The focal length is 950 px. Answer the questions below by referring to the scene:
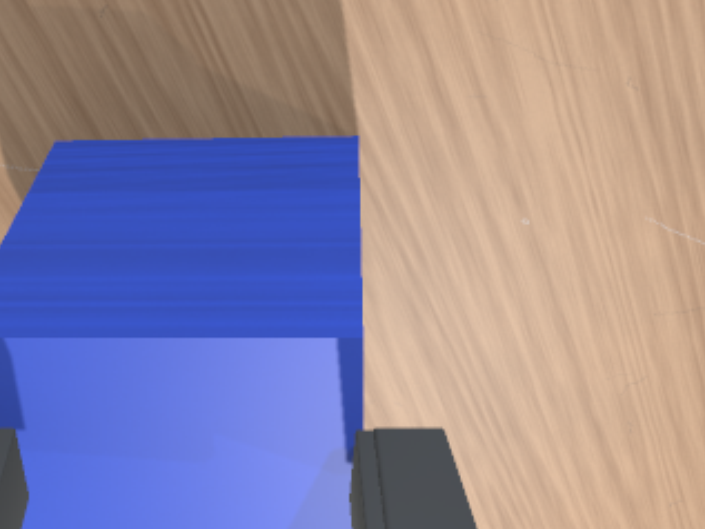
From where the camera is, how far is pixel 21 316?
0.129m

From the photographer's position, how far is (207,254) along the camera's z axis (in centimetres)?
14.0

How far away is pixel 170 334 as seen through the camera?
125 millimetres

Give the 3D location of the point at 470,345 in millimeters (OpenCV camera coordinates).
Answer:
(24, 17, 199)

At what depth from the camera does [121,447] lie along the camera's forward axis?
5.40 inches

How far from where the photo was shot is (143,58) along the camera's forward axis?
0.527 ft

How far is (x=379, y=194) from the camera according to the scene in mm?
177

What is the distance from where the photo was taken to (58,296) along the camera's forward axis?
132mm

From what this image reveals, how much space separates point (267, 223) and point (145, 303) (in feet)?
0.084

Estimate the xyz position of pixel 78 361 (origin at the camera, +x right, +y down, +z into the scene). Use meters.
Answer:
(-0.037, 0.013, 0.127)

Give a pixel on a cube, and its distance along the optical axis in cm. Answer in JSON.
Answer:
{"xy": [181, 365], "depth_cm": 12.8}

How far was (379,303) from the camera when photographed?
7.58 inches
